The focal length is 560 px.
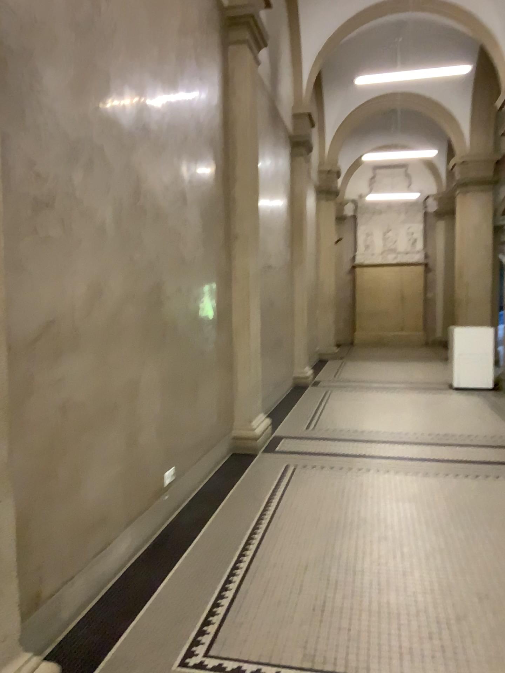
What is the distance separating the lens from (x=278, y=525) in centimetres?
366

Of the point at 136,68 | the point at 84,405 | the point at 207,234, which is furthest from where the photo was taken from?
the point at 207,234

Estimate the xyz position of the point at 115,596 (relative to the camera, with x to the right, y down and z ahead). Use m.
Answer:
(-0.70, 1.33, 2.84)

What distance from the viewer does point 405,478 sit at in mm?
4586

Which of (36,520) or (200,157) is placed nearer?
(36,520)

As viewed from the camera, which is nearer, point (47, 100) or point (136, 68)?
point (47, 100)

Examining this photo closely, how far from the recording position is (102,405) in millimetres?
2916

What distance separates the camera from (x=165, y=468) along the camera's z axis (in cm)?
383

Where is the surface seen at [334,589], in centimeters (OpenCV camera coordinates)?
(41, 129, 286)

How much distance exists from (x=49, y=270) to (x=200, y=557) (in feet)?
6.04

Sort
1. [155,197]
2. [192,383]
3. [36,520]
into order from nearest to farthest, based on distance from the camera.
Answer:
[36,520], [155,197], [192,383]

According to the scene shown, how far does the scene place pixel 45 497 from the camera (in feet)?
7.88

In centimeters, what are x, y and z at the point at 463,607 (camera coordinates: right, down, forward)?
(100, 131, 270)

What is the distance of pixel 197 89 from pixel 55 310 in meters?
2.74

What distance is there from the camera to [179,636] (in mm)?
2494

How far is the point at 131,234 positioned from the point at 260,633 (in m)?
2.18

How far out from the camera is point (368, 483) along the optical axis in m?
4.46

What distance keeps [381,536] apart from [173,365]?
177cm

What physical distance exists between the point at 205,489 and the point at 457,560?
193 cm

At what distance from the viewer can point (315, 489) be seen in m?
4.36

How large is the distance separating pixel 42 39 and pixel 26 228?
82cm

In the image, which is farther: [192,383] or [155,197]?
[192,383]

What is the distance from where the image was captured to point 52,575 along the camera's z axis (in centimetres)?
247
